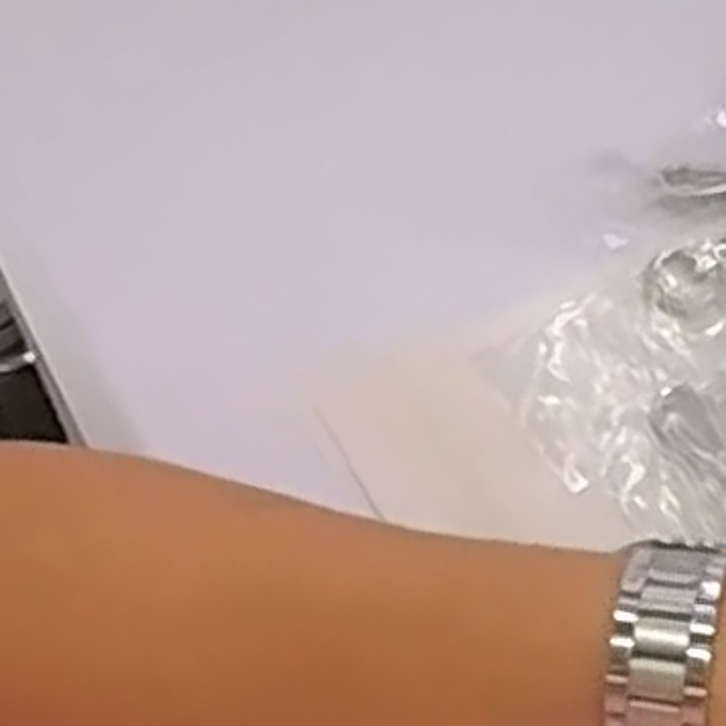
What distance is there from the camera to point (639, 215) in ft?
1.408

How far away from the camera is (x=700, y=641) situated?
0.843ft

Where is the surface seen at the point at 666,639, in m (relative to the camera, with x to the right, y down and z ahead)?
(0.061, 0.055, 0.259)

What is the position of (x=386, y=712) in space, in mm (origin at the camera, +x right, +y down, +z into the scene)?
(5, 76, 286)

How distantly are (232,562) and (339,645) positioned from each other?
3.8cm

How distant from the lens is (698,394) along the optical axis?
1.286ft

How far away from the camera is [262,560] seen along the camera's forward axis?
30.3 centimetres

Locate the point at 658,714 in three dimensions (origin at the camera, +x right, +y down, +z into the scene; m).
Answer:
(0.059, 0.070, 0.259)

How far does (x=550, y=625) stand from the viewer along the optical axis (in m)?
0.282

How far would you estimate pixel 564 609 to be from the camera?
28.3 centimetres

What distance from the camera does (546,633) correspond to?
282mm

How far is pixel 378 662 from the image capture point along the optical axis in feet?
0.925

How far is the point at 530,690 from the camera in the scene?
0.283m
